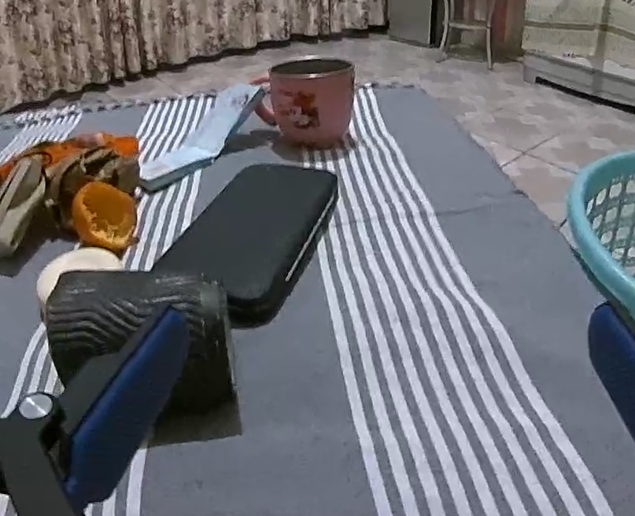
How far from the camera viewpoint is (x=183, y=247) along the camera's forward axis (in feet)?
0.933

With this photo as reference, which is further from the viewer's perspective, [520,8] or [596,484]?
[520,8]

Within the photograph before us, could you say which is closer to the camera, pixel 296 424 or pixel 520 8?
pixel 296 424

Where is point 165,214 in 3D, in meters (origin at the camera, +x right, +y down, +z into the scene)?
(-0.112, -0.029, 0.346)

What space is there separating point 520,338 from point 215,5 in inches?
102.56

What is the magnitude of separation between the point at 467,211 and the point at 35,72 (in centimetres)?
236.0

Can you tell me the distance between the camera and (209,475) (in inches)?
7.11

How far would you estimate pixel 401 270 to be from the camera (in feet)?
0.915

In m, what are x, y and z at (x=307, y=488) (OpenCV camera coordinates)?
(-0.007, 0.091, 0.176)

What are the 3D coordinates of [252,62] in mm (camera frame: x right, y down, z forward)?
(-365, -1024, 2429)

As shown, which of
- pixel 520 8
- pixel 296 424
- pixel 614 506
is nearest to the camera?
pixel 614 506

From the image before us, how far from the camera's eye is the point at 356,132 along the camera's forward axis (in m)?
0.447

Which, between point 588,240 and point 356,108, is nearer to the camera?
point 588,240

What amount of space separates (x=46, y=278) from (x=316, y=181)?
199 millimetres

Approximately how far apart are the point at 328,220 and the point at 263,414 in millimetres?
159

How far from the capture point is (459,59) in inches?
94.26

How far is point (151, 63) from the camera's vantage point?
7.516 ft

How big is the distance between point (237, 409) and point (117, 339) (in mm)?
62

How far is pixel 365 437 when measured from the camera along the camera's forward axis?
192mm

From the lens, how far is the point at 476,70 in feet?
7.234

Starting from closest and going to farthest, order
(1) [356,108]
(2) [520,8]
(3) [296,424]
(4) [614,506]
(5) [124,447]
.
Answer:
(5) [124,447] < (4) [614,506] < (3) [296,424] < (1) [356,108] < (2) [520,8]

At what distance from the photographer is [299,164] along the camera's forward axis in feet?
1.303

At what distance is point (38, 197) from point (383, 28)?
3080 millimetres
